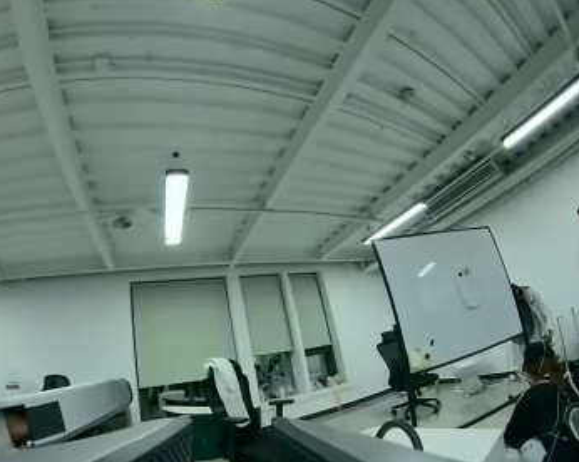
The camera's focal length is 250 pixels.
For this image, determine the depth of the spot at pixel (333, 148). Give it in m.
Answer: 2.57
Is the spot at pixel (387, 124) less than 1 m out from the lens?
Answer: no
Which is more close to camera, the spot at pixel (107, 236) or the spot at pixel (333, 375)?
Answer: spot at pixel (107, 236)
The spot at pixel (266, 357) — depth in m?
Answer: 3.60
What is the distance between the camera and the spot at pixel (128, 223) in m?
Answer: 2.11
